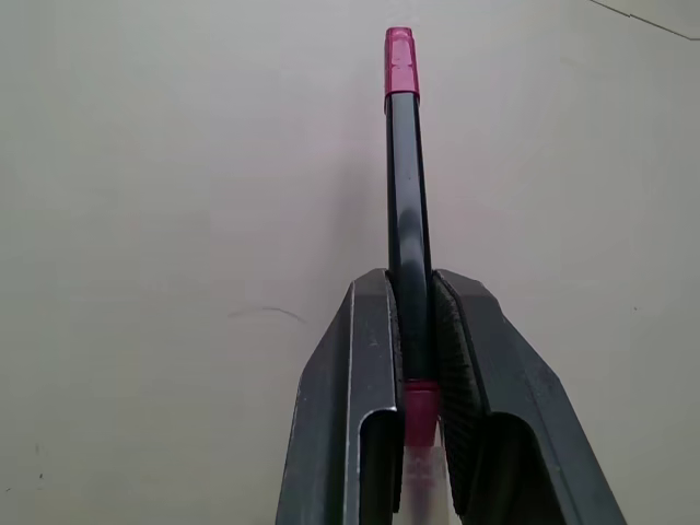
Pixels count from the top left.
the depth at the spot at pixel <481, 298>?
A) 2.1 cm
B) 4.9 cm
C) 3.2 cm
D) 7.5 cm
D
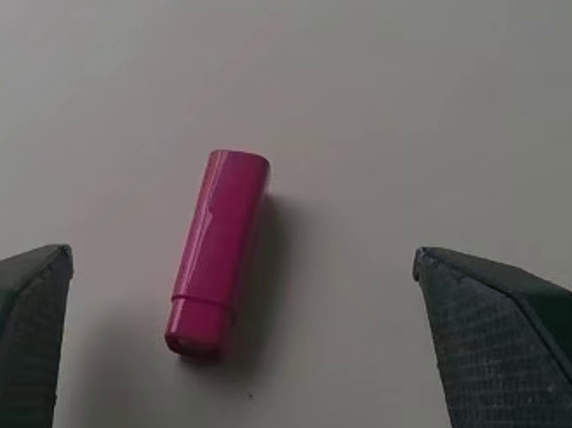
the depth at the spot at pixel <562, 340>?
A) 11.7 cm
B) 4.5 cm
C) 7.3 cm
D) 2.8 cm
C
